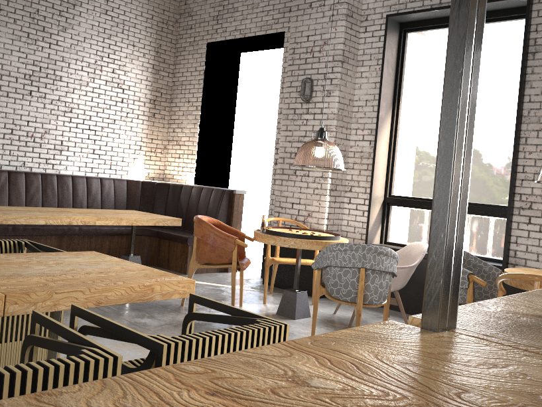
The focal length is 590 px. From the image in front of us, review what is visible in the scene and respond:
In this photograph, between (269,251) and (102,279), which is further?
(269,251)

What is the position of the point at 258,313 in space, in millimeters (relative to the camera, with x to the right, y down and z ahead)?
(-126, 1079, 5849)

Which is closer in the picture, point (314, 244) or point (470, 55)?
point (470, 55)

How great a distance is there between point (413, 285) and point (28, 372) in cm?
538

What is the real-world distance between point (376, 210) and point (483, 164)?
4.24 ft

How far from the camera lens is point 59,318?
9.95 feet

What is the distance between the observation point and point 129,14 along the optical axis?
8.77 metres

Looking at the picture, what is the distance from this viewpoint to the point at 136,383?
28.8 inches

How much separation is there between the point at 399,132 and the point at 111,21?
15.0ft

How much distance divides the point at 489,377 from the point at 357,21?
664 cm

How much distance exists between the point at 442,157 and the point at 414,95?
6018mm

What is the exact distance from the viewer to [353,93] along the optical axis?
7108mm

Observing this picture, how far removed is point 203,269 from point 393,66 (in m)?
3.54

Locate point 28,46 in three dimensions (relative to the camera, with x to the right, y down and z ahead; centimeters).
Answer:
(-324, -210, 768)

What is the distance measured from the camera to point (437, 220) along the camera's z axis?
1.18 m

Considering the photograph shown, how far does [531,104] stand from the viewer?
5760 millimetres

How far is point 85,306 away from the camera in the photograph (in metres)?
2.60

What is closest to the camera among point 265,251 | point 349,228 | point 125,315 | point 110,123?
point 125,315

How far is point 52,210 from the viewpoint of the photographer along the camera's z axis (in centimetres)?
645

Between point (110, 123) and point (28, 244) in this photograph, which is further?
point (110, 123)

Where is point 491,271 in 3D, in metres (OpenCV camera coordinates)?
(1.83, 0.56, 4.98)

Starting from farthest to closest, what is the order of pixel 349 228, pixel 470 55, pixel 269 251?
pixel 349 228 → pixel 269 251 → pixel 470 55

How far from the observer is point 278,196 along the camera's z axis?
24.4ft
